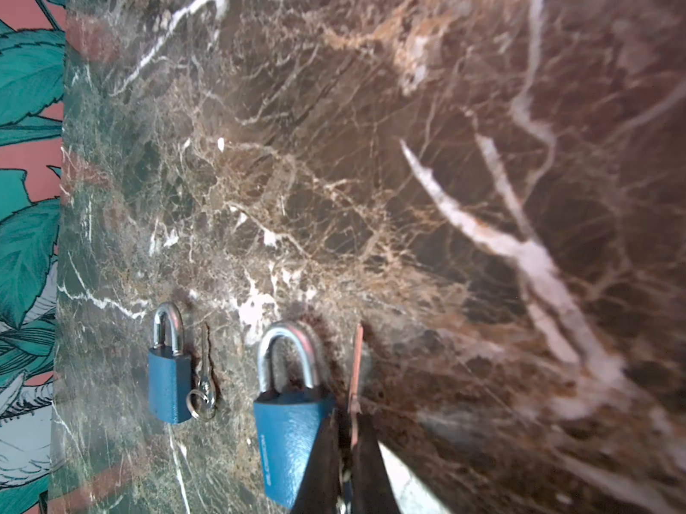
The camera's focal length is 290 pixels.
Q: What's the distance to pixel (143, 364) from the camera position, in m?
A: 0.213 metres
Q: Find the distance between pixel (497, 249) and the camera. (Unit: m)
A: 0.077 metres
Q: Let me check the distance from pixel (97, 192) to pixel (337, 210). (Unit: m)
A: 0.289 metres
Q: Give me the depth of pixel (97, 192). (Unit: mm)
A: 275 millimetres
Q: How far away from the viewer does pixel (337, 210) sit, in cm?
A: 10.8 centimetres
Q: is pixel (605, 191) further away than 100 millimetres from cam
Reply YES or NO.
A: NO
